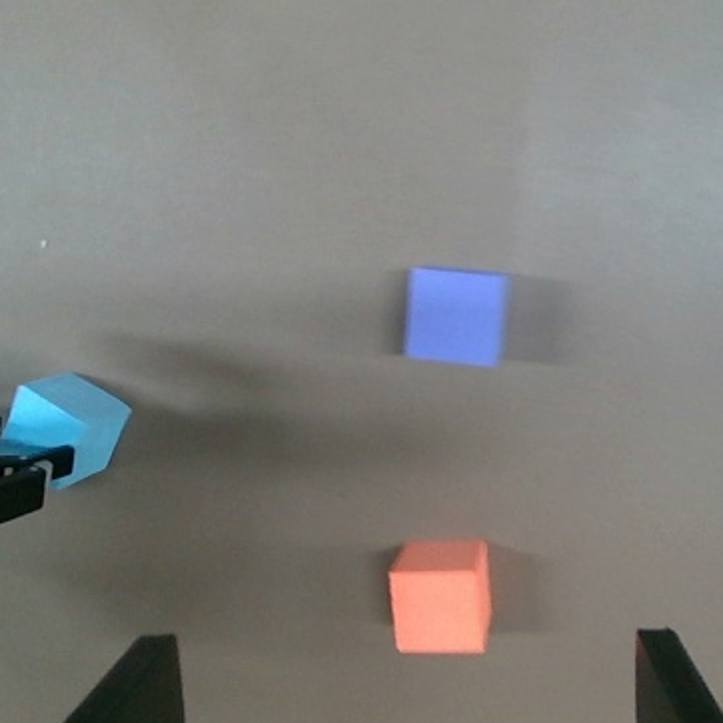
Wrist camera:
Operator: To land on the blue block located at (458, 306), should the orange block located at (440, 580) move up or down on screen?
A. down
B. up
Robot: B
Operator: Would the blue block located at (458, 306) need to move right to be level horizontally with the gripper, the gripper staying put?
A. No
B. Yes
Robot: A
